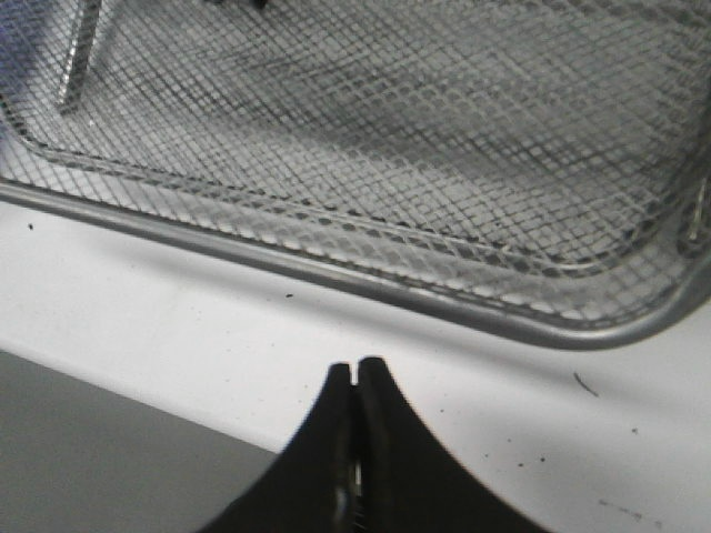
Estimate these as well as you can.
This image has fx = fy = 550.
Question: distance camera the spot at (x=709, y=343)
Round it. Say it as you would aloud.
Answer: nineteen centimetres

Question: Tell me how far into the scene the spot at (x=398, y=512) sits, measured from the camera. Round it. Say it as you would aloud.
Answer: six centimetres

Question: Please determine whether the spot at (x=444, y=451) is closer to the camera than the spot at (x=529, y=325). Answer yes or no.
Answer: yes

